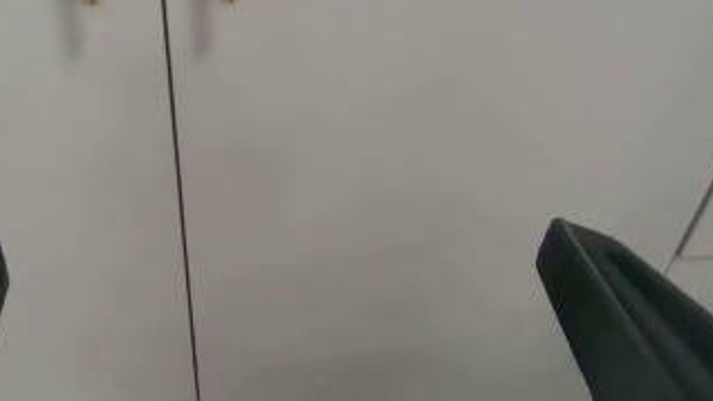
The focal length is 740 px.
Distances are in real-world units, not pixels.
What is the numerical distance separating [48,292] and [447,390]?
14.14 inches

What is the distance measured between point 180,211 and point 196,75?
0.102 m

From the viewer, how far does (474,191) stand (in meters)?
0.527

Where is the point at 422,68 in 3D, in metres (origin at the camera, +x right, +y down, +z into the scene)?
(0.036, -0.078, 0.460)

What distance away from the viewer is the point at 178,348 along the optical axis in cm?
56.7

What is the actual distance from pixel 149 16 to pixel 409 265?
0.264 metres

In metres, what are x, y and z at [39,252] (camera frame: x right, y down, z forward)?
(-0.224, 0.035, 0.487)

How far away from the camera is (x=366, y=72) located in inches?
17.89

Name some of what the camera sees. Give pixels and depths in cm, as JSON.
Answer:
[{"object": "cabinet doors", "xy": [404, 140], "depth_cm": 48.9}]

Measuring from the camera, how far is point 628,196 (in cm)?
55.7

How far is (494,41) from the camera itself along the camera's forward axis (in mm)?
459

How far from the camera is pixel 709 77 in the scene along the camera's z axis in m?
0.507

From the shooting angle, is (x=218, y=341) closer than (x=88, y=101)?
No

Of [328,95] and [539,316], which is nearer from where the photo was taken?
[328,95]

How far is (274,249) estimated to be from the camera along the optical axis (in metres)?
0.524

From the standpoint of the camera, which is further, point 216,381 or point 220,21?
point 216,381

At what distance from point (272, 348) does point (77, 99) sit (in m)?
0.262

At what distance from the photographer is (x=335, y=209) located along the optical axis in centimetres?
51.2
